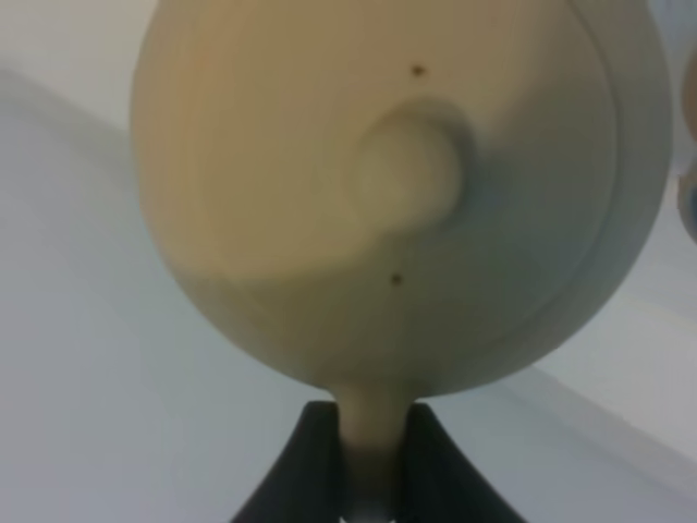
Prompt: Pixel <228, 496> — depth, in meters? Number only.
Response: 0.412

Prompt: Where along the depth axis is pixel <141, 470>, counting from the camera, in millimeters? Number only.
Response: 410

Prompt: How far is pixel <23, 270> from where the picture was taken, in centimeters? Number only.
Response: 42.0

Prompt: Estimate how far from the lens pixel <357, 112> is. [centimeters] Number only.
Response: 10.4

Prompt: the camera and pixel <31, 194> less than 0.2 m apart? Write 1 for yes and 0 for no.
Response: 0

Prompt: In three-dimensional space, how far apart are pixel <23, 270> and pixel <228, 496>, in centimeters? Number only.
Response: 19.1

